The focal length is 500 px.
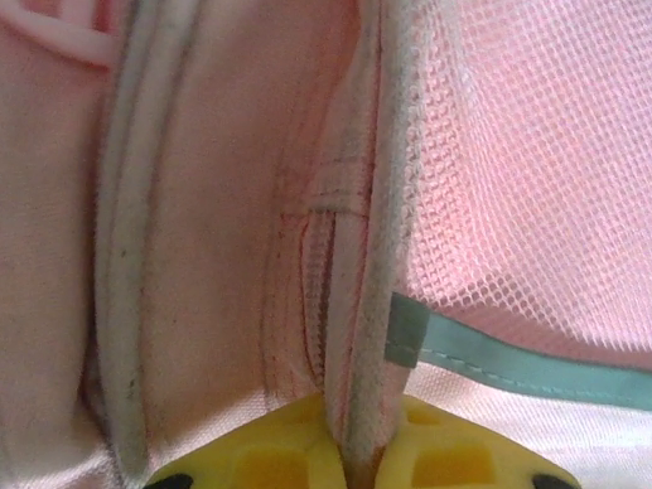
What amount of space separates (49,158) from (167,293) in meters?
0.032

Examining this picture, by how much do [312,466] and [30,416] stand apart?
5.5 centimetres

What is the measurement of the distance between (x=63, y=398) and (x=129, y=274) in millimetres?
26

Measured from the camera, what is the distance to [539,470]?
64mm

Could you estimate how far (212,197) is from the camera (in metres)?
0.098

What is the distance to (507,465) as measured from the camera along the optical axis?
66 mm

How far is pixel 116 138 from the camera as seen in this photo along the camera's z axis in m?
0.088

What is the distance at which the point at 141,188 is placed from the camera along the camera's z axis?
0.293ft

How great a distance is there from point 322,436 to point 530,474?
29mm

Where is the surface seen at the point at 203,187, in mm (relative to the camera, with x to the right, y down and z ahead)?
(-24, -11, 97)

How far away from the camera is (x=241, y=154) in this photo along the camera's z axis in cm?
9.9

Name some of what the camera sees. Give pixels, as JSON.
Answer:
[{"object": "mesh side pocket", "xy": [569, 174]}]

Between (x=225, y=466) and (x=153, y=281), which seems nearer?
(x=225, y=466)

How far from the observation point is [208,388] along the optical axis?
0.102 meters

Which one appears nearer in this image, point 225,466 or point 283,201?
point 225,466

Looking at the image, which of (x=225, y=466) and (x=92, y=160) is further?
(x=92, y=160)

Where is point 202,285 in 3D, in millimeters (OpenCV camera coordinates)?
(-24, 8, 100)

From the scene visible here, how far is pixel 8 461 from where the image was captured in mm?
87
